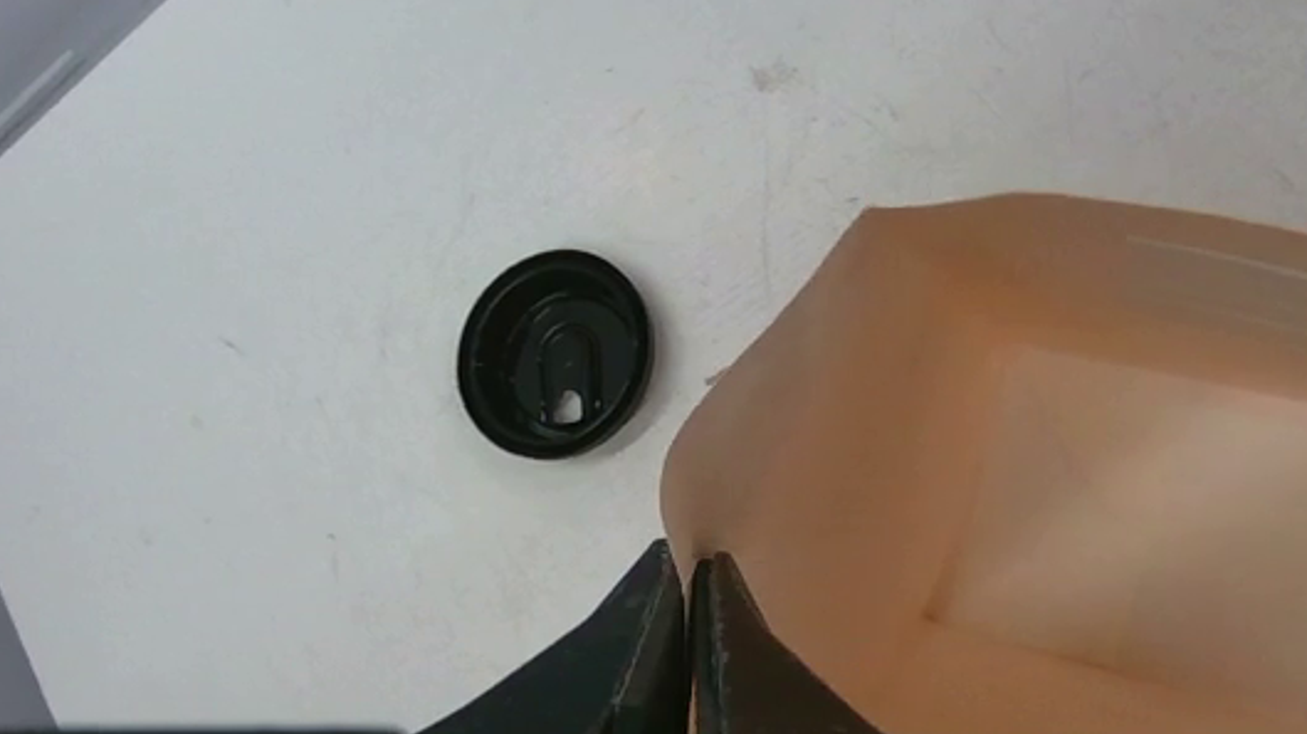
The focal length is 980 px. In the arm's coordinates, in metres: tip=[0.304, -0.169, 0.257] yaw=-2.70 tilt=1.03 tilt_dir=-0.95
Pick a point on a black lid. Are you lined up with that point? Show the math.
Black lid: pixel (559, 344)
Going straight down, the gripper lands at: (901, 572)
Offset right in the picture ≈ -0.144 m
Offset up in the picture ≈ 0.097 m
Picture right, in the arm's axes = (cos(yaw), sin(yaw)) = (cos(-2.70), sin(-2.70)) = (-0.904, -0.427)
Picture up, in the arm's axes = (-sin(yaw), cos(yaw)) = (0.427, -0.904)
Move = offset right × picture right + offset up × picture up = -0.144 × (-0.904, -0.427) + 0.097 × (0.427, -0.904) = (0.172, -0.026) m
Goal = tip + move = (0.304, -0.169) + (0.172, -0.026) = (0.476, -0.195) m
Distance to move = √(0.172² + (-0.026)²) = 0.174 m
Lined up (within 0.02 m)? 0.174 ≥ 0.02, so no
